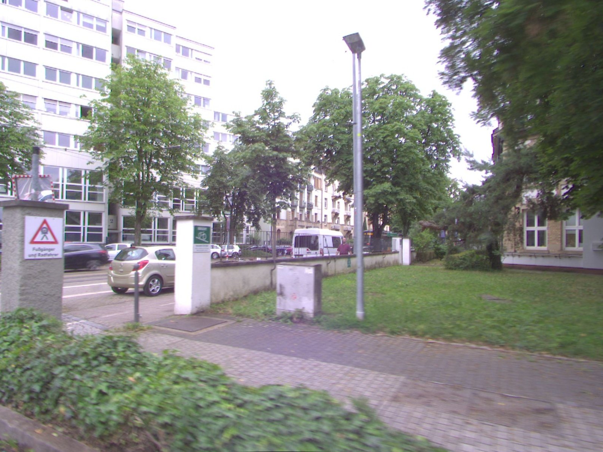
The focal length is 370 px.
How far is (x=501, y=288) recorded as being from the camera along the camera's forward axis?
38.1 ft

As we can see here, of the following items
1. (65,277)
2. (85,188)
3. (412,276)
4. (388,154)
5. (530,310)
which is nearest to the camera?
(65,277)

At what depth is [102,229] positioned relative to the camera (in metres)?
34.3

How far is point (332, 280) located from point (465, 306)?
17.0 feet

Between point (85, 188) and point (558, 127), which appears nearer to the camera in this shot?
point (558, 127)

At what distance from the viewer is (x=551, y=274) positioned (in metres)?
17.2

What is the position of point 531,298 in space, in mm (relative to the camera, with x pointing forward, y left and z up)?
(9775, -5876, -1779)

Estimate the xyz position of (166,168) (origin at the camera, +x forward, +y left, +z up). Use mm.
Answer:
(30169, 11185, 4575)

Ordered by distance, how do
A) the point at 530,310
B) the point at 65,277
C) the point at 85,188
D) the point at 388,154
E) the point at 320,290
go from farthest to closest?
1. the point at 85,188
2. the point at 388,154
3. the point at 530,310
4. the point at 320,290
5. the point at 65,277

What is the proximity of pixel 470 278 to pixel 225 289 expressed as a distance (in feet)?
34.5

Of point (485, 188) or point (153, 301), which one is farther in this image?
point (485, 188)

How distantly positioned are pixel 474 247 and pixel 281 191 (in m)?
9.32

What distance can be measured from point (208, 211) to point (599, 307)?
34878 millimetres

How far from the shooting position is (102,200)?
34.5 metres

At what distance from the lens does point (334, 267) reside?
13.7m

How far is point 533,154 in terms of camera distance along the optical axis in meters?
16.6

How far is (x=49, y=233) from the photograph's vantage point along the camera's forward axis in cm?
465

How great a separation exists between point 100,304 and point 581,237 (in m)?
22.8

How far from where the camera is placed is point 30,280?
446cm

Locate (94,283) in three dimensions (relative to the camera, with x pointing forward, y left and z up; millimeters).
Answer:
(13271, 7682, -2039)

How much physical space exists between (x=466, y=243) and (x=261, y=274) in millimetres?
13115

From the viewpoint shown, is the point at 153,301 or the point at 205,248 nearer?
the point at 205,248

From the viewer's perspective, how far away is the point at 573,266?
61.5 ft
